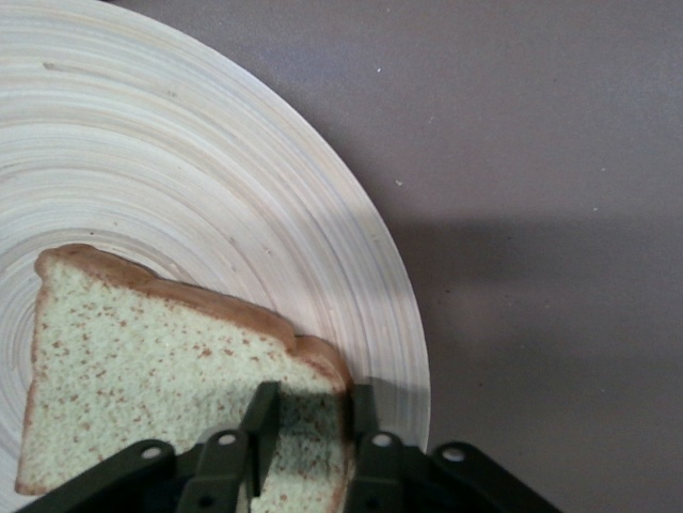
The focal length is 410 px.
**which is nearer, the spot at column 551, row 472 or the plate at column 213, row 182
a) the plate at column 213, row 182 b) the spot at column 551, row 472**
a

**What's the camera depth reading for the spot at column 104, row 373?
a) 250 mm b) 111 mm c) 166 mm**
c

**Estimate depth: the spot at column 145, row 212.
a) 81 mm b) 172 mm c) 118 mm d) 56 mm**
b

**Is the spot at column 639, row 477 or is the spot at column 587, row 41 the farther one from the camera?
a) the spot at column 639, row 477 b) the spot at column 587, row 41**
a

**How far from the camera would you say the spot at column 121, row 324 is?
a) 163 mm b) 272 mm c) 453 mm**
a

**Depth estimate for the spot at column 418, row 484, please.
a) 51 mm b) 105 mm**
b

